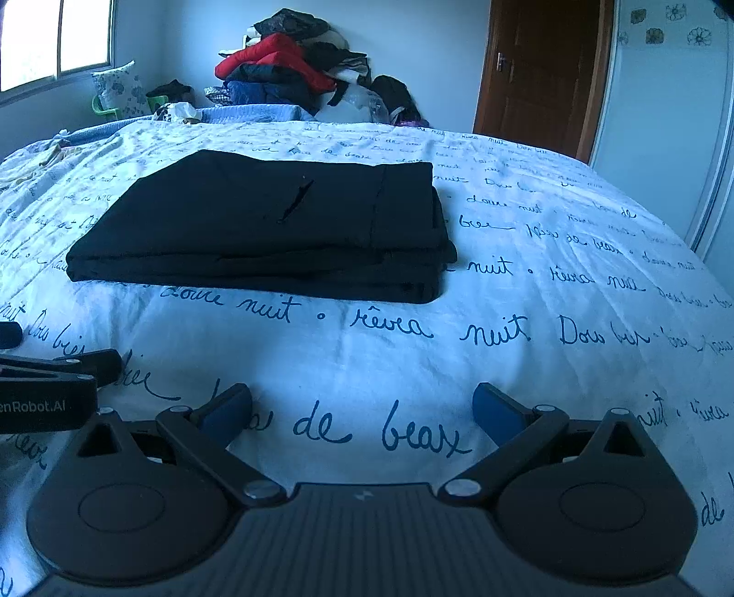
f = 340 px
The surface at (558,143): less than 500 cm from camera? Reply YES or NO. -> YES
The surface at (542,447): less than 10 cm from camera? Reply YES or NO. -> YES
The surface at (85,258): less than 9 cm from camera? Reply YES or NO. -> NO
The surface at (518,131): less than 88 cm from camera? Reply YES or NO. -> NO
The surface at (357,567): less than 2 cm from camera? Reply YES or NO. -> NO
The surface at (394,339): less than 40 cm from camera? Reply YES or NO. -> YES
